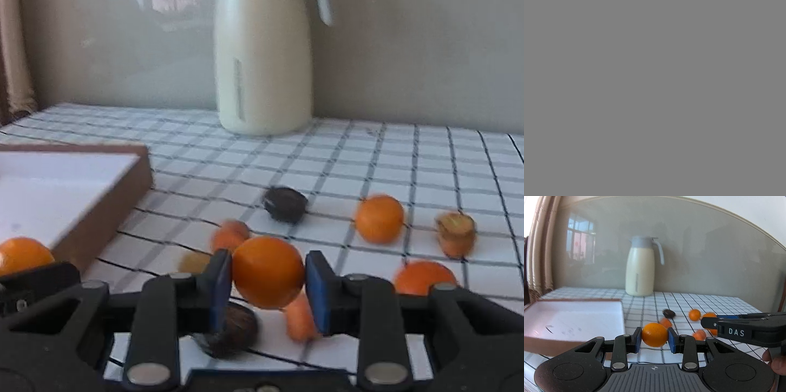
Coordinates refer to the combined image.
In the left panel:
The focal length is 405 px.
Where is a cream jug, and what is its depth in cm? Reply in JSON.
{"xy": [264, 37], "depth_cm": 48.6}
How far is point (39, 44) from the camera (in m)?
0.780
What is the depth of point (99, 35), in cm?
71.5
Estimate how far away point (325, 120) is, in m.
0.591
